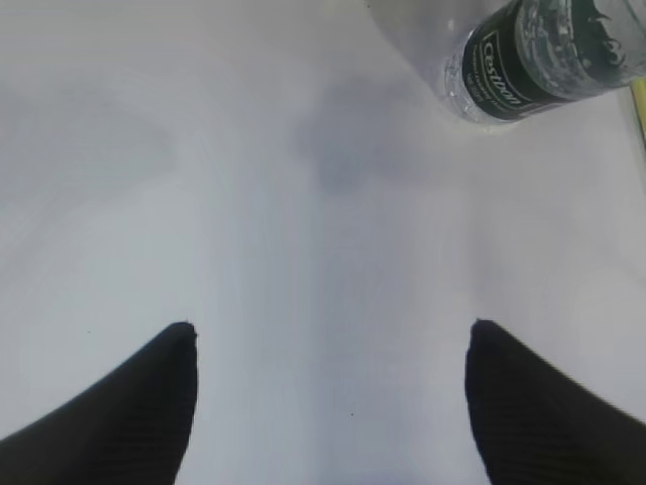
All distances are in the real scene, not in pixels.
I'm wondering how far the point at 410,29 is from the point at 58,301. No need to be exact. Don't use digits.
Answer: twenty-five centimetres
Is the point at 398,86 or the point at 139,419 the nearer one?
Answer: the point at 139,419
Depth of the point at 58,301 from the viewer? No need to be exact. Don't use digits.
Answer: twenty-seven centimetres
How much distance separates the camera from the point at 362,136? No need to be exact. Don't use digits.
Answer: thirty centimetres
